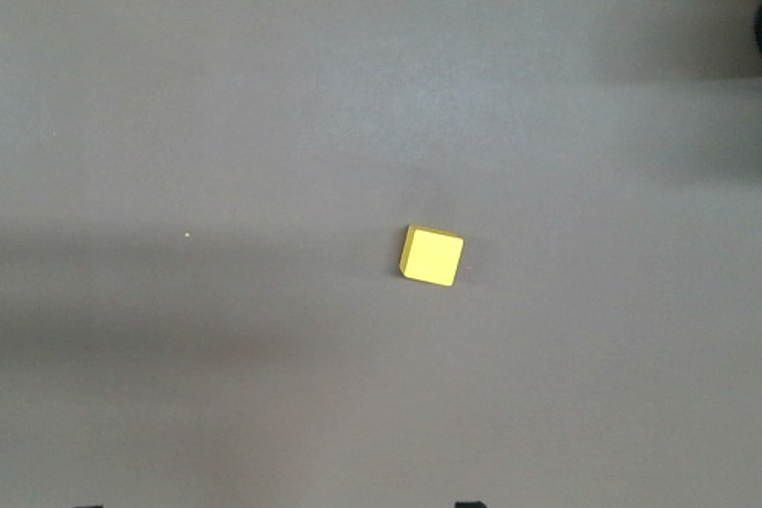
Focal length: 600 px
width of the block? Report lengths in m. 0.054
How far does the camera sit from the block? Report lengths in m. 0.591
